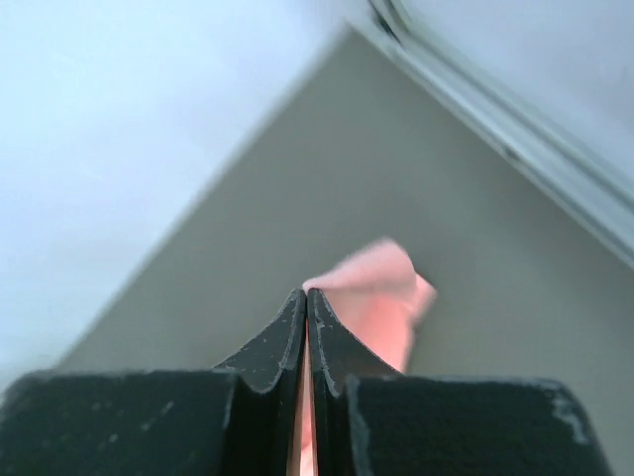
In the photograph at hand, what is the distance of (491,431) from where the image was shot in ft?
0.101

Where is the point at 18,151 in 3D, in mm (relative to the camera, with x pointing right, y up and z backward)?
(-348, 105, -447)

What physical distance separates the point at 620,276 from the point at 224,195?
533 millimetres

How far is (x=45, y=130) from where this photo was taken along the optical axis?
0.445m

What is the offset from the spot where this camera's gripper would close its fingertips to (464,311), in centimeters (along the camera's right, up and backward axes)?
(15.5, -5.2, -24.9)

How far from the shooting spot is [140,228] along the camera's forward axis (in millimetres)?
629

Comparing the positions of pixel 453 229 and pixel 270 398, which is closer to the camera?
pixel 270 398

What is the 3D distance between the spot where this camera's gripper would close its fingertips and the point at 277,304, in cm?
39.3

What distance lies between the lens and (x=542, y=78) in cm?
33.3

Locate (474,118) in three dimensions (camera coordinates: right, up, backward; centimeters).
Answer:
(18.1, 14.2, -44.6)

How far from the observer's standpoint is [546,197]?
38.2 cm

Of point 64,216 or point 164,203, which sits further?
point 164,203

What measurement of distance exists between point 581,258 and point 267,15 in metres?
0.438

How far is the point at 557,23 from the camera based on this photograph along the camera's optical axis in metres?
0.268

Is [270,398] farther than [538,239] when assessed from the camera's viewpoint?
No

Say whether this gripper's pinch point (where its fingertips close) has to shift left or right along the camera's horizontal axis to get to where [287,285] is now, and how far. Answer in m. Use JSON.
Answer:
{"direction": "left", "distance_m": 0.036}

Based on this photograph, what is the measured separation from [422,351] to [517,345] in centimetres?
9.3

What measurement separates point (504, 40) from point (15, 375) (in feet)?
3.178

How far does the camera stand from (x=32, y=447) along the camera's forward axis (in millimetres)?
29

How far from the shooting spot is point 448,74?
0.484m

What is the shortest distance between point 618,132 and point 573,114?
4.5 centimetres

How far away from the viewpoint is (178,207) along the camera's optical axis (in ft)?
2.096

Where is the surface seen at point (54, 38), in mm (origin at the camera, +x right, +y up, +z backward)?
(-262, 203, -384)

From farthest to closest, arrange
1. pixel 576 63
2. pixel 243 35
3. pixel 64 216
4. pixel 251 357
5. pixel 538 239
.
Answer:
1. pixel 64 216
2. pixel 243 35
3. pixel 538 239
4. pixel 576 63
5. pixel 251 357

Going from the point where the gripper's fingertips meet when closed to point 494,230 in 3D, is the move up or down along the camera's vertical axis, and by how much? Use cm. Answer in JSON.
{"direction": "up", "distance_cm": 3.1}

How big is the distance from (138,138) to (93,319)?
42.2 cm

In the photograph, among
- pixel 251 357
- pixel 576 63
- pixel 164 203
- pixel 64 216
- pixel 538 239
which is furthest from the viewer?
pixel 164 203
